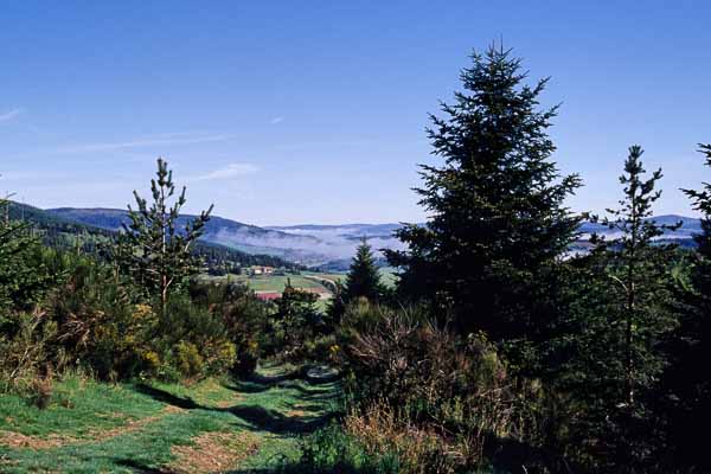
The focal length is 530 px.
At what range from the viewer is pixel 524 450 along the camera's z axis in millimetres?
8961

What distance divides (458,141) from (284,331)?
26653 millimetres

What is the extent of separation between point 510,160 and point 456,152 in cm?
218

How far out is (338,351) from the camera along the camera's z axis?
72.0 ft

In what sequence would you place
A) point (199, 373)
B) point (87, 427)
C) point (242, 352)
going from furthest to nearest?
point (242, 352)
point (199, 373)
point (87, 427)

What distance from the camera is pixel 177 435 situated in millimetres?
10227

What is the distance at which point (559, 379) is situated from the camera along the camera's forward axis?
53.7 feet

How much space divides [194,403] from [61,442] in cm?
709

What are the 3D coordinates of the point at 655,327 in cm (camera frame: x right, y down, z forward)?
(953, 288, 1667)

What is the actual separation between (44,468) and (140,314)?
1047 centimetres

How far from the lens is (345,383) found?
43.9 feet

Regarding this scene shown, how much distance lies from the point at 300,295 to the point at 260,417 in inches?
1208

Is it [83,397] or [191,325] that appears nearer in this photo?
[83,397]

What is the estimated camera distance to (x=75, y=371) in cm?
1403

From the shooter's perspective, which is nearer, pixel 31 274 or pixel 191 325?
pixel 31 274

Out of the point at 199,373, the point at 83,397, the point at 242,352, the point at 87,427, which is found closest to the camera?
the point at 87,427

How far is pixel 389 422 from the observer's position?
866 centimetres

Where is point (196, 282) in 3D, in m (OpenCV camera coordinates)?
(-8.06, 2.31, 26.56)

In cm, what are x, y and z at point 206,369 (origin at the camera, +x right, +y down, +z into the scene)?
(-562, 499, 1986)

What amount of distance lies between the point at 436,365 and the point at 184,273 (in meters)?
14.3

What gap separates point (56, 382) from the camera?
12742mm

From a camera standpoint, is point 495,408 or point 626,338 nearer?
point 495,408

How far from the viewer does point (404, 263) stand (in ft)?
68.7
